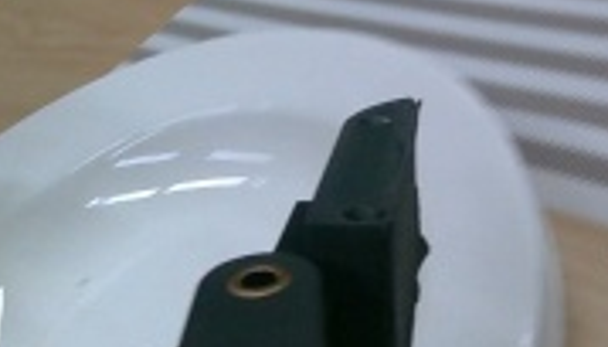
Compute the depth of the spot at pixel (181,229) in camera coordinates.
25.1 centimeters

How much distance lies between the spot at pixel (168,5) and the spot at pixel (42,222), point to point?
19.1 centimeters

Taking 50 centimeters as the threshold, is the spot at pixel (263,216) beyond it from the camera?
no

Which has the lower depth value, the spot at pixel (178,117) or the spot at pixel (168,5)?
the spot at pixel (178,117)

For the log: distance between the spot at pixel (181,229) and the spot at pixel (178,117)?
3.6 centimeters

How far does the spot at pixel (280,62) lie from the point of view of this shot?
24.5 centimeters

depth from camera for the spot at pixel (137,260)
25.2 centimeters

